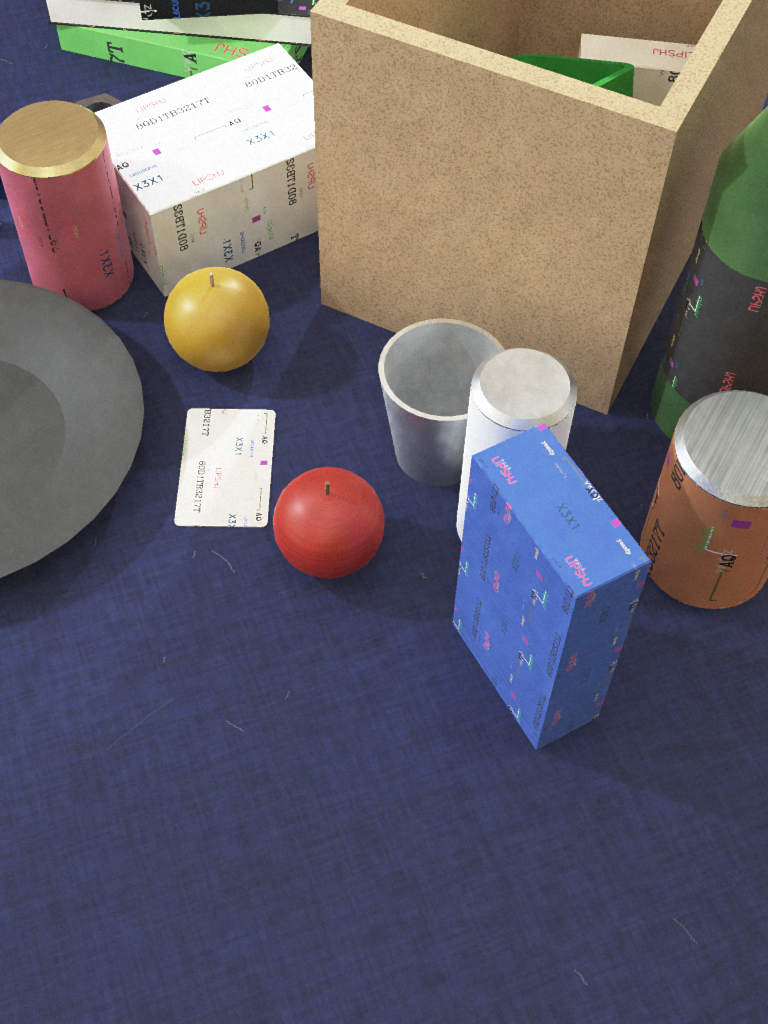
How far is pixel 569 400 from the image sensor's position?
656 millimetres

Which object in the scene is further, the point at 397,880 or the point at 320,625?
the point at 320,625

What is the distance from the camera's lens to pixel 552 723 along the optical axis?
2.214ft

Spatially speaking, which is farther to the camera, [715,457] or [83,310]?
[83,310]

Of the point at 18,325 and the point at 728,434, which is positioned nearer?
the point at 728,434

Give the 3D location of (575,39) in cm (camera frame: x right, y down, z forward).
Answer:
(14.0, -34.5, 97.0)

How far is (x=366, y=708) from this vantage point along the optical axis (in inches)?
27.86

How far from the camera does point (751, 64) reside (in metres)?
0.798

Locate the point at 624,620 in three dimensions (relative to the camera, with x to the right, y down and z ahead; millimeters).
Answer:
(111, 50, 613)

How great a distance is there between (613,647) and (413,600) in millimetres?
145

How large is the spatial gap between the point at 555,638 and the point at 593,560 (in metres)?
0.049

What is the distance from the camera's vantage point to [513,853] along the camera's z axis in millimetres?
664

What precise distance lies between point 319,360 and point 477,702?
0.833 ft

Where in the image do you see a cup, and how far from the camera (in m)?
(432, 386), 0.793 m

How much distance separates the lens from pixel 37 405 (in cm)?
81.3

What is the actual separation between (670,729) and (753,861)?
79mm

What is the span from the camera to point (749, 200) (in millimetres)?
651

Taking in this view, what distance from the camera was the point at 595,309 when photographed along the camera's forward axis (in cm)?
75.4
